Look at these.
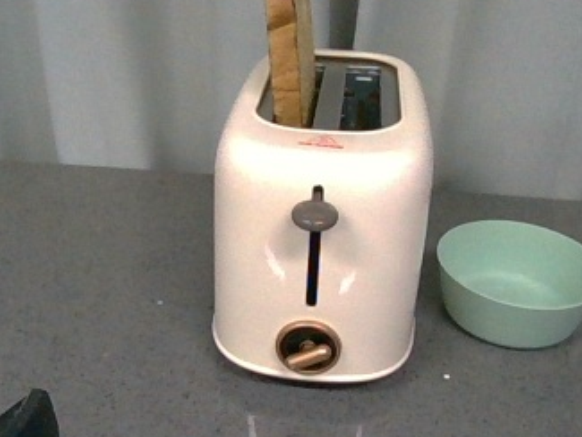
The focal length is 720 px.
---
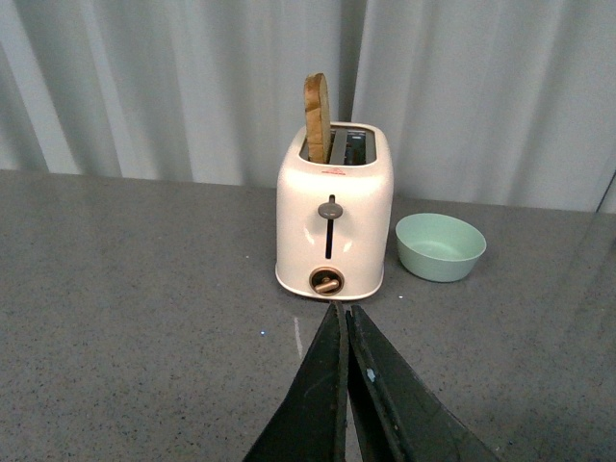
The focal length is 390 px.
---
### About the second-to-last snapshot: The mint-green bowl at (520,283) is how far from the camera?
58 cm

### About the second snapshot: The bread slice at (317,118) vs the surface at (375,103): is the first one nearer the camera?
yes

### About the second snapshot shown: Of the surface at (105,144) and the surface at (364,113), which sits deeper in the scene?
the surface at (105,144)

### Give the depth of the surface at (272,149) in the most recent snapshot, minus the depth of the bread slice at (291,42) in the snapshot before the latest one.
29 cm

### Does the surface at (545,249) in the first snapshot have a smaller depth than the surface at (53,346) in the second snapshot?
no

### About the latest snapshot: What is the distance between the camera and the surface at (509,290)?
50 cm

